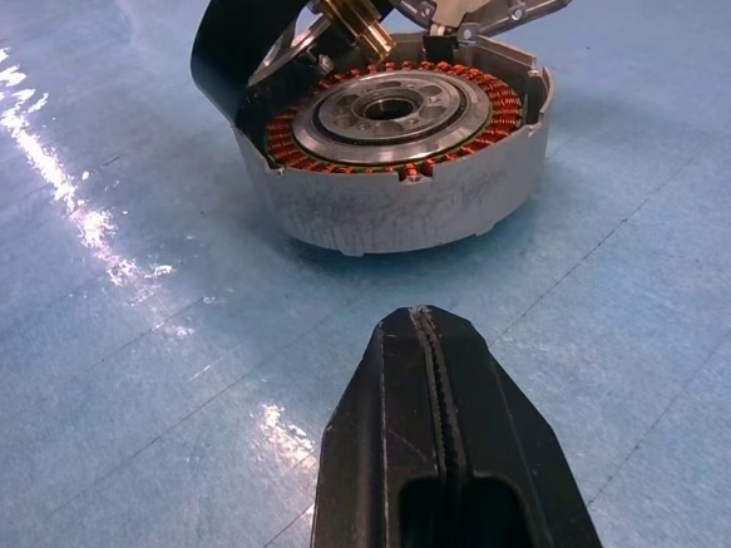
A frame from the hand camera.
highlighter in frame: No.
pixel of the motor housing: (398,167)
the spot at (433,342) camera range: 81 mm.
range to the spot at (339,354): 131 mm.
